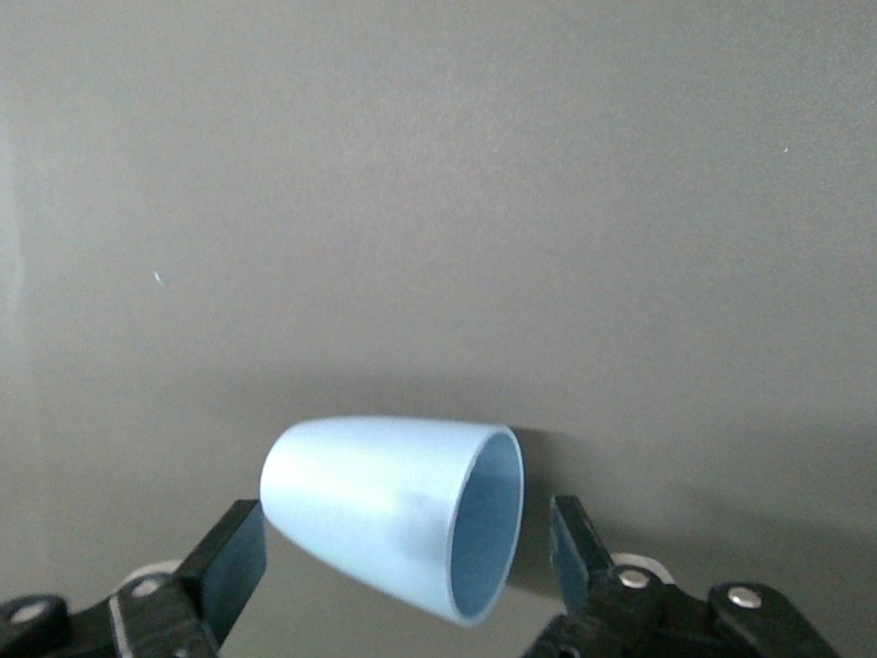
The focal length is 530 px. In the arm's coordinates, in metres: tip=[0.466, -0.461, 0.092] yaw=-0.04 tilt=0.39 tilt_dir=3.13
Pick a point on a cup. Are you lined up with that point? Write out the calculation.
Cup: at (409, 503)
Where the gripper would land: (445, 499)
Error right in the picture ≈ -0.016 m
Error up in the picture ≈ -0.004 m
Picture right, in the arm's axes = (cos(yaw), sin(yaw)) = (cos(-0.04), sin(-0.04)) = (0.999, -0.040)
Picture up, in the arm's axes = (-sin(yaw), cos(yaw)) = (0.040, 0.999)
Move = error right × picture right + error up × picture up = -0.016 × (0.999, -0.040) + (-0.004) × (0.040, 0.999) = (-0.016, -0.003) m
New position = tip + move = (0.466, -0.461) + (-0.016, -0.003) = (0.450, -0.464) m
Length of the move = √((-0.016)² + (-0.003)²) = 0.016 m
Lined up (within 0.02 m)? 0.016 < 0.02, so yes
